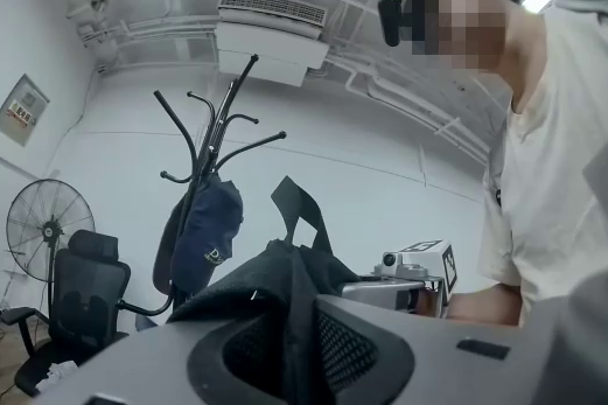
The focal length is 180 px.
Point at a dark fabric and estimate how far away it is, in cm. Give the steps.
Location: (214, 220)
Endpoints: (184, 227), (231, 245)
Span in the image = √((231 - 184)² + (245 - 227)²) = 50 px
True span ≈ 10.7 cm
Depth = focal length × true span / span in the image = 180 × 10.7 / 50 = 38.5 cm
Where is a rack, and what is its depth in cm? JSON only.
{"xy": [207, 163], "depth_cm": 40.1}
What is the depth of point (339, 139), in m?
1.720
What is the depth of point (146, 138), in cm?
131.8
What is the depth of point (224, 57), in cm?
131.7
